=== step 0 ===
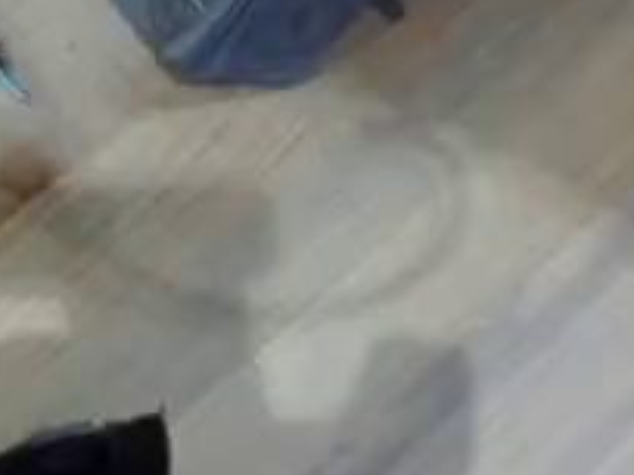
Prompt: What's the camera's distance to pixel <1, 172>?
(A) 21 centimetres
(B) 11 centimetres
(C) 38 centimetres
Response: (C) 38 centimetres

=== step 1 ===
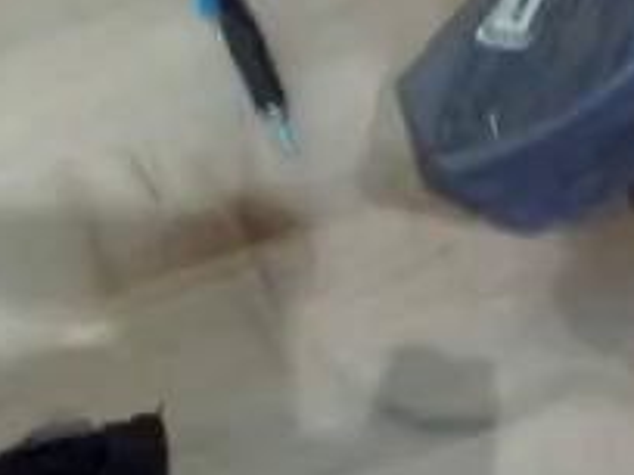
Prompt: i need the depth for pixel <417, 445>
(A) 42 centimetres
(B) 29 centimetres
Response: (A) 42 centimetres

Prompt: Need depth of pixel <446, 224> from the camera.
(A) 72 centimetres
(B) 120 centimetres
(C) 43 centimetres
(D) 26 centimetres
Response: (C) 43 centimetres

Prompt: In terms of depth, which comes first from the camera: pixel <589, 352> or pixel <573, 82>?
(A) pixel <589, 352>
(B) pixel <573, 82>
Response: (B) pixel <573, 82>

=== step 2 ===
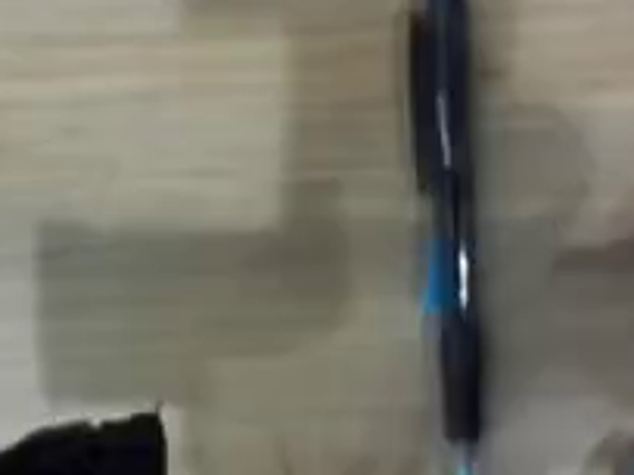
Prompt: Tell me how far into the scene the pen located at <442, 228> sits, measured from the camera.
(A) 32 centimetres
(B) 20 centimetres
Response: (A) 32 centimetres

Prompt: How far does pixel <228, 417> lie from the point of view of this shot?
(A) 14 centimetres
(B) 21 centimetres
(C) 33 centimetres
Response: (C) 33 centimetres

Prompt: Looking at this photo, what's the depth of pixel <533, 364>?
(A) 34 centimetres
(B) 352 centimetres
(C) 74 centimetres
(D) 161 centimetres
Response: (A) 34 centimetres

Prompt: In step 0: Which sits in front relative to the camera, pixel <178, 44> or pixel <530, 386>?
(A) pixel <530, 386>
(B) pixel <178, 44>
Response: (B) pixel <178, 44>

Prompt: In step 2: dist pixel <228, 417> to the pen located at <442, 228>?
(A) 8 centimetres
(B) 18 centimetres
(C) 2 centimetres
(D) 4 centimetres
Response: (A) 8 centimetres

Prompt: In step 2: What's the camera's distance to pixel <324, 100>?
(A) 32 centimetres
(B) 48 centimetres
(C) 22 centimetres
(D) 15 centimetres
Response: (A) 32 centimetres

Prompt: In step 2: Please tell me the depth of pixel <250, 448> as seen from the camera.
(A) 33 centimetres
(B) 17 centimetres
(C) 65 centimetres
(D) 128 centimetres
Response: (A) 33 centimetres

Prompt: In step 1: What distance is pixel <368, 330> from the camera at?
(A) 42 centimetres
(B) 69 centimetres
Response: (A) 42 centimetres

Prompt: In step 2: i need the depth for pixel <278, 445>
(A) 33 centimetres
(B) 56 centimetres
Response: (A) 33 centimetres

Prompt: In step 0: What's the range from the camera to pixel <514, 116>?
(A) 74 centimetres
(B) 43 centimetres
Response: (B) 43 centimetres

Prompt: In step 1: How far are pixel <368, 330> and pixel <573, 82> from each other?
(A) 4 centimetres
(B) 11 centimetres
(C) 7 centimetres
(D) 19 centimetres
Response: (B) 11 centimetres

